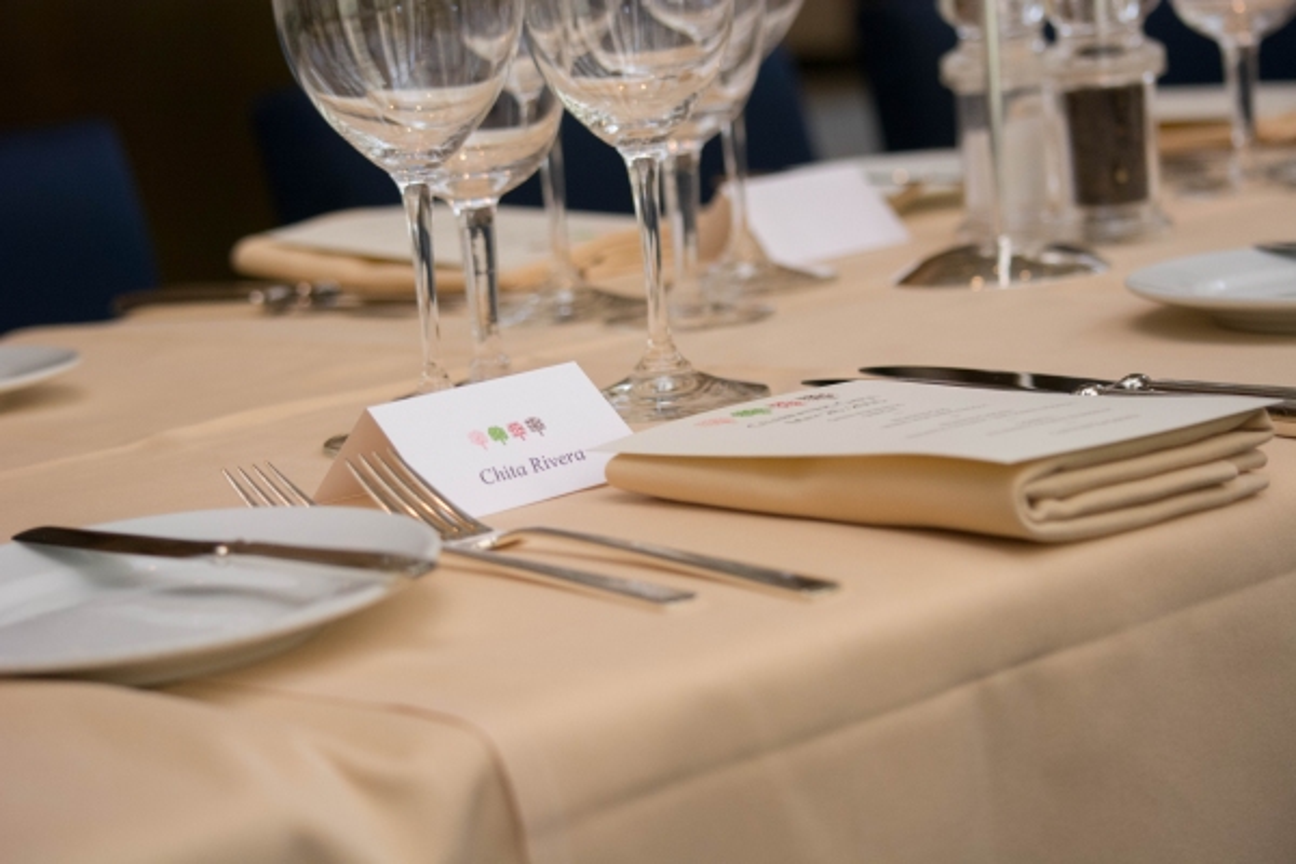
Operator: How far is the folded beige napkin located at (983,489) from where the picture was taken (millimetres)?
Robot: 688 mm.
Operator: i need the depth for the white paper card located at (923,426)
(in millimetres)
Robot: 740 mm.
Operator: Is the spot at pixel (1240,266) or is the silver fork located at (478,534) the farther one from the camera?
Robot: The spot at pixel (1240,266).
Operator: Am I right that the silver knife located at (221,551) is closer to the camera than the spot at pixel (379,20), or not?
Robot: Yes.
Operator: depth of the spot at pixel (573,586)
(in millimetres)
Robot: 700 mm.
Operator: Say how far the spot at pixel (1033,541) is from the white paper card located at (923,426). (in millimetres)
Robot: 61 mm.
